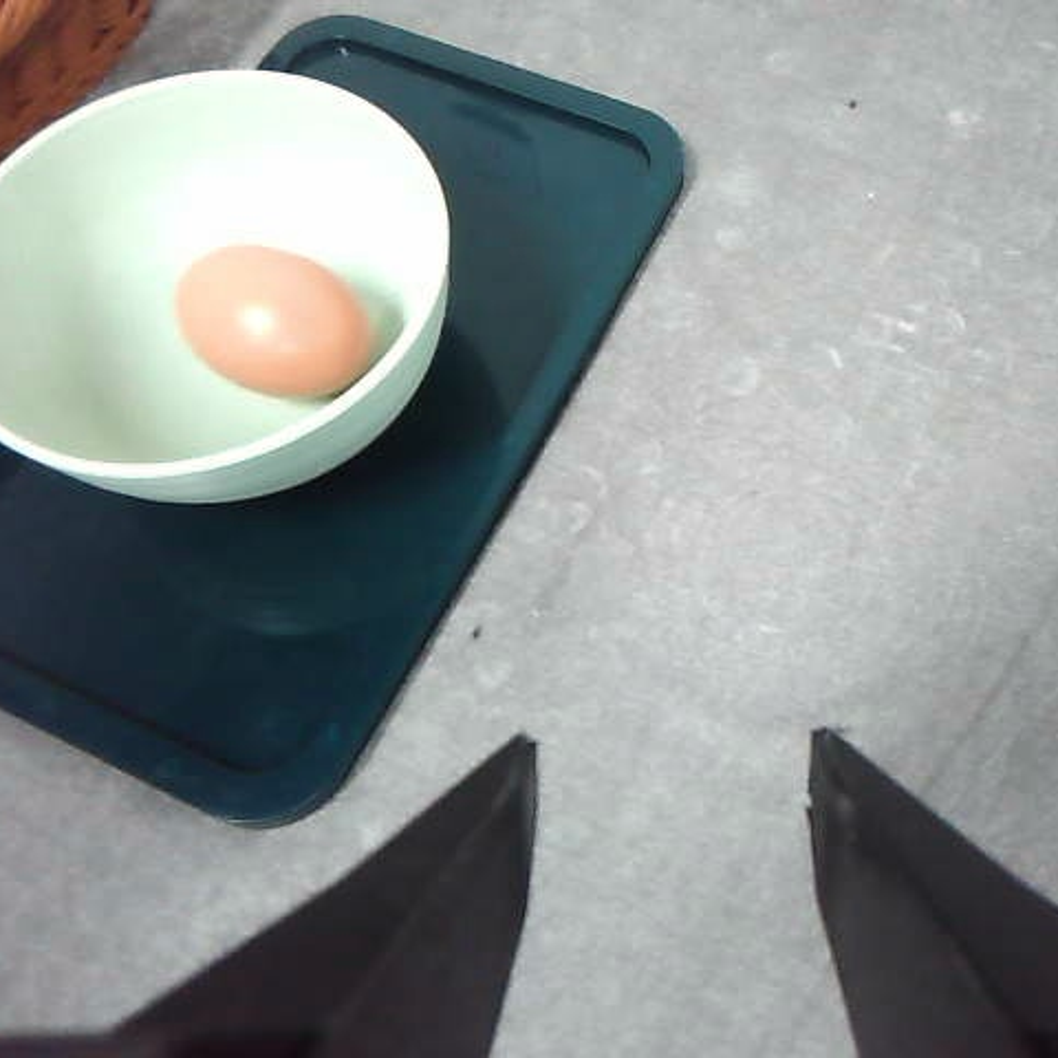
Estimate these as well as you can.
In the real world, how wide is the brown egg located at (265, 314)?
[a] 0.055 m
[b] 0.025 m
[a]

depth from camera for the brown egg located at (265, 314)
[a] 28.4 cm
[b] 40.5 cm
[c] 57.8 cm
[a]

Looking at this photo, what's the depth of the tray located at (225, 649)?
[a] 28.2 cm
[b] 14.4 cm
[a]

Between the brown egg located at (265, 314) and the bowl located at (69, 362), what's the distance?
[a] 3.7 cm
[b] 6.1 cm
[b]

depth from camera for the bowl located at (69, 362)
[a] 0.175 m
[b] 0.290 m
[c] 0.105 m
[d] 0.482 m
[b]

